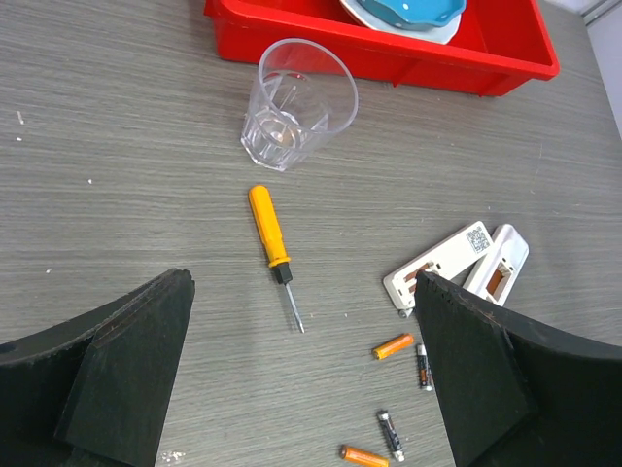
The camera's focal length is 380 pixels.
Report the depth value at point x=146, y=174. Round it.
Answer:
Somewhere near 31 cm.
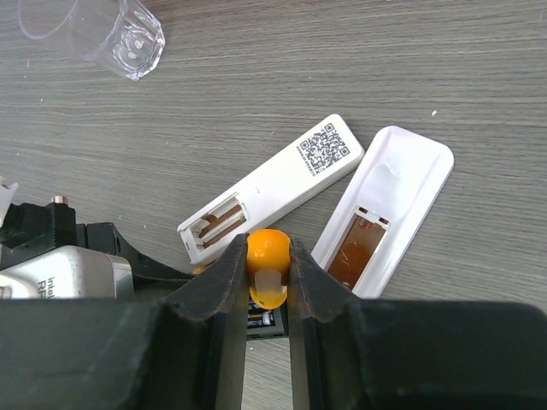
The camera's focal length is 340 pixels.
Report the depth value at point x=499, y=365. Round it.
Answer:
Somewhere near 3 cm.
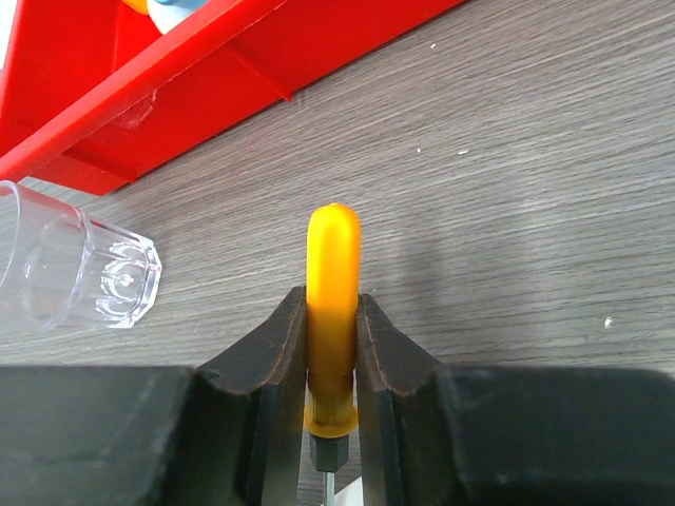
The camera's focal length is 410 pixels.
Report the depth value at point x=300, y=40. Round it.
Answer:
Somewhere near 20 cm.
